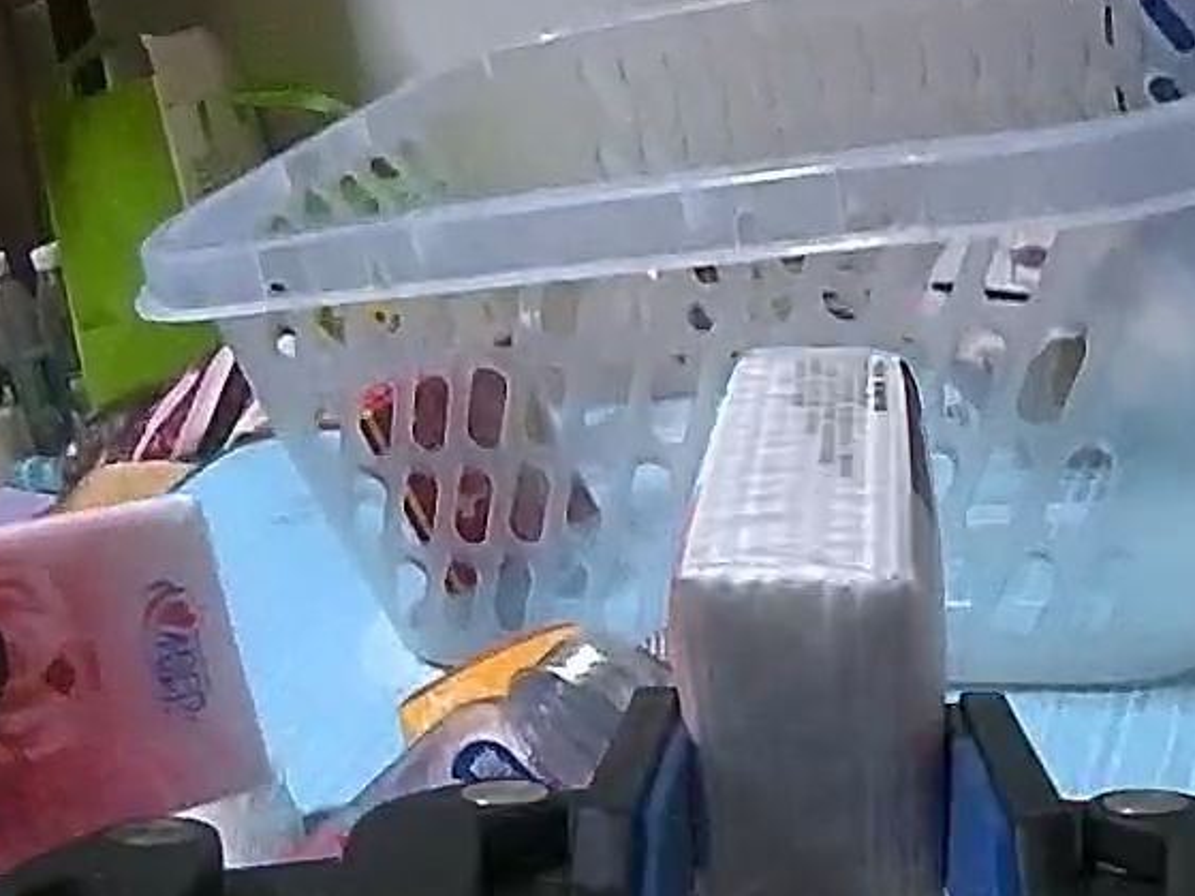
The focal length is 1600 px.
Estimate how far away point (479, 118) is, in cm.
49.8
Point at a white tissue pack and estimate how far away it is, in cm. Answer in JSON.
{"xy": [817, 612], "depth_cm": 11.9}
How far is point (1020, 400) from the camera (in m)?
0.30
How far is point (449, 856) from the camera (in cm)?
8.9
